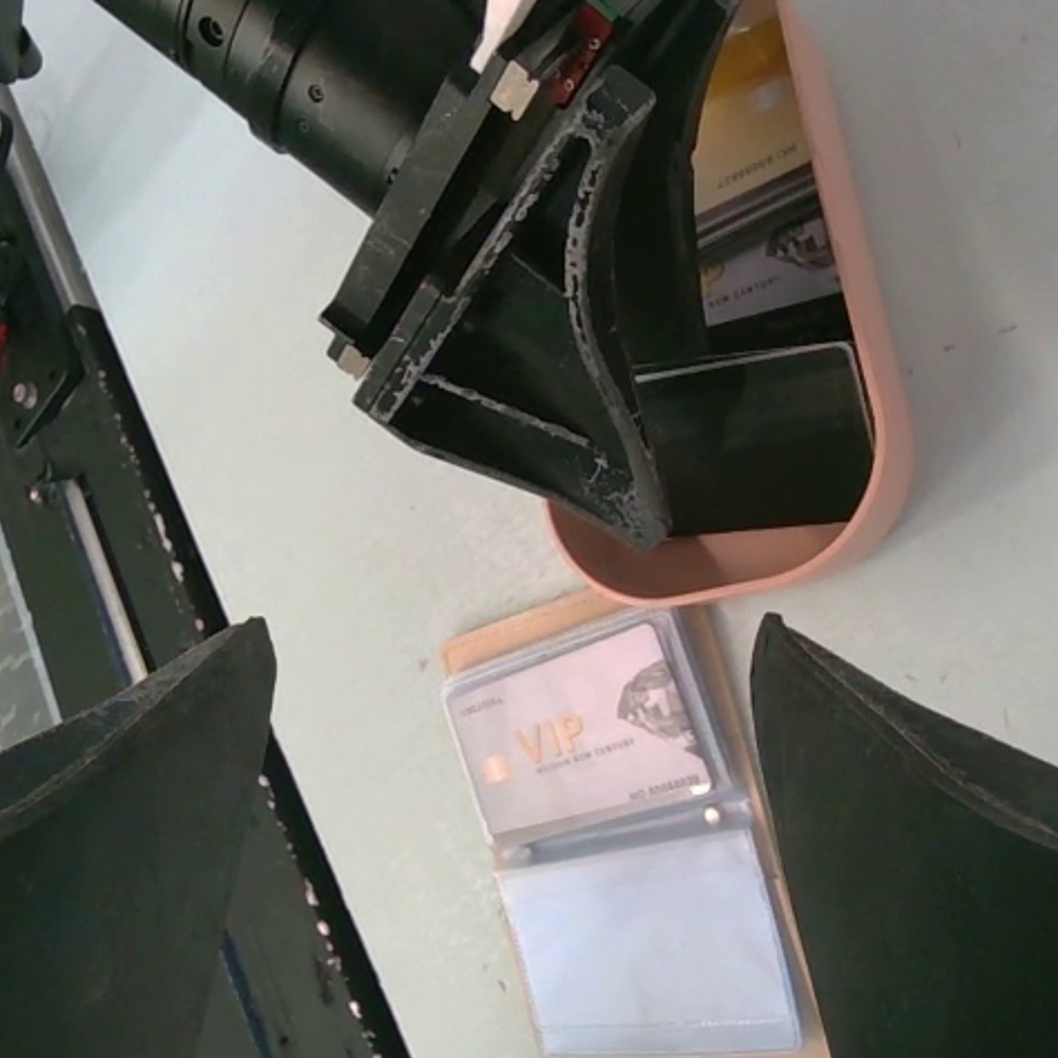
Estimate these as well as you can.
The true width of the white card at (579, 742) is 2.1 inches.
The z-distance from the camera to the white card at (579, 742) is 12.3 inches.
